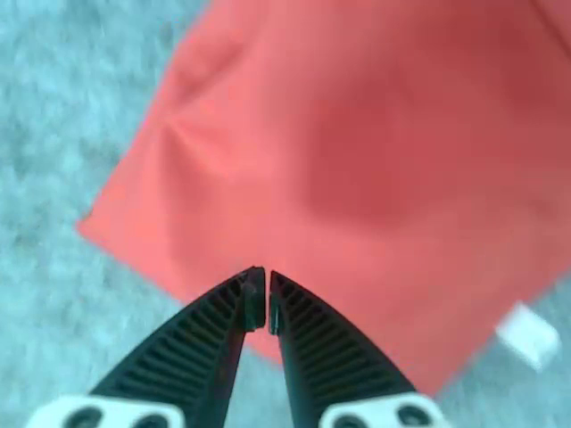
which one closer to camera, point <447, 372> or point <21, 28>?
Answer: point <21, 28>
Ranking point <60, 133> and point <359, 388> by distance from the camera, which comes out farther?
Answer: point <60, 133>
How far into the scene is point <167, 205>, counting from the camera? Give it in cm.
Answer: 16.4
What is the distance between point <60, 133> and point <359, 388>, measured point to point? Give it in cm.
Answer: 14.1
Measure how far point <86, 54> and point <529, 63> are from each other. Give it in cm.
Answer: 15.5
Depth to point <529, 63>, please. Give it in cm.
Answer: 14.1
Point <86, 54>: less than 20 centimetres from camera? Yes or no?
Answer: Yes
